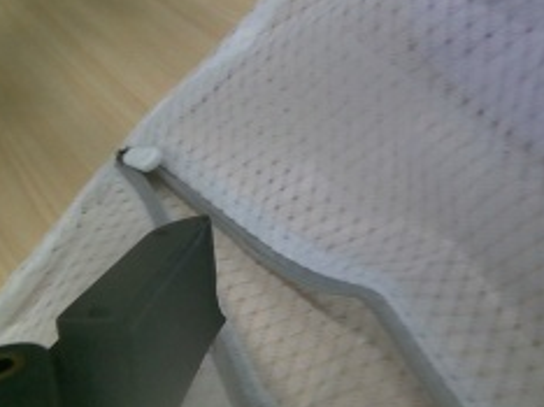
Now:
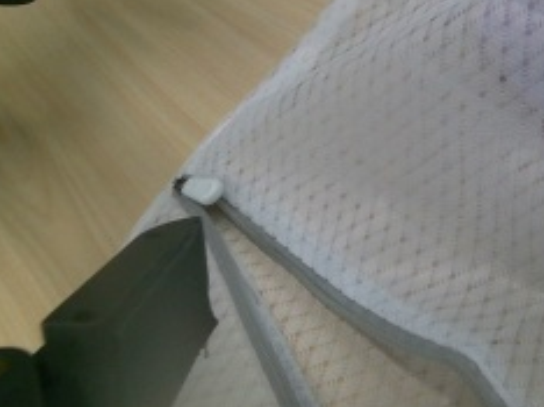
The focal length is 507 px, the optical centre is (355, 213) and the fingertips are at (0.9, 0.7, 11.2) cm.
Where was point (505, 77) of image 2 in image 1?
[413, 46]
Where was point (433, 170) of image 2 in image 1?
[354, 134]
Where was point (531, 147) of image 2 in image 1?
[436, 109]
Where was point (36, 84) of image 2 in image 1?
out of view
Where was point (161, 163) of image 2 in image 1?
[105, 137]
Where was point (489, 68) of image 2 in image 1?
[399, 38]
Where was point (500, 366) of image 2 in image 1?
[409, 302]
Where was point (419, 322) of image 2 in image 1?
[337, 266]
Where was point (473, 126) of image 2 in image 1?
[387, 92]
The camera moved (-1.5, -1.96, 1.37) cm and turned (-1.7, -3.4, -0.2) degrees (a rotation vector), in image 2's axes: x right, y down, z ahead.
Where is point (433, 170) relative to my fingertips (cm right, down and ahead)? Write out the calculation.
In image 1: (354, 134)
Lens distortion: small
Corrected for the turn = (354, 134) rotated by (1.7, 3.4, 0.2) degrees = (384, 118)
Disparity in y = 118 - 170 = -52 px
Pixels from centre = 118 - 213 = -95 px
Depth = (focal length * move down - pixels from centre * move ahead) / disparity = (507 * (-1.96) - (-95) * 1.37) / (-52) = (-993.72 - (-130.15)) / (-52) = -863.57 / (-52) = 16.6 cm
Right of the camera = (x - centre x) * depth / focal length = (433 - 355) * 16.6 / 507 = 2.6 cm
Down from the camera = (y - centre y) * depth / focal length = (170 - 213) * 16.6 / 507 = -1.4 cm
From the fingertips = (right, down, depth) - fingertips = (2.6, -1.4, 16.6) - (0.9, 0.7, 11.2) = (1.7, -2.1, 5.4) cm
Between the fingers? no
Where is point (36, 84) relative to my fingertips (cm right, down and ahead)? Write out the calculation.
In image 1: out of view, so can't triangulate
Depth by eye ≈ 26.9 cm
Right of the camera ≈ -17.1 cm
Down from the camera ≈ -6.9 cm
From the fingertips = (right, down, depth) - fingertips = (-17.1, -6.9, 26.9) - (0.9, 0.7, 11.2) = (-18.0, -7.6, 15.7) cm
Between the fingers? no
